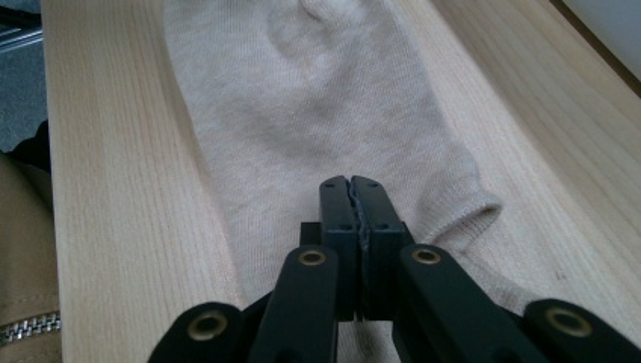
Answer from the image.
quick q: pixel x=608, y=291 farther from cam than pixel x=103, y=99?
No
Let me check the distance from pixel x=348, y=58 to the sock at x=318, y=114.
Around 2.8 cm.
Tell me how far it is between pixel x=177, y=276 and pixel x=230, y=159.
The distance is about 4.5 cm.
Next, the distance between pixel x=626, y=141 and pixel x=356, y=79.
Approximately 10.0 cm.
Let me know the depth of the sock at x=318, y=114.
The camera is 12.0 cm from the sock at x=318, y=114.
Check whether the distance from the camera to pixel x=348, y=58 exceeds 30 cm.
No
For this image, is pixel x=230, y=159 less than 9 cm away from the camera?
No
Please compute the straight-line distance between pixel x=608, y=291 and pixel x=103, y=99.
The distance is about 20.0 cm.
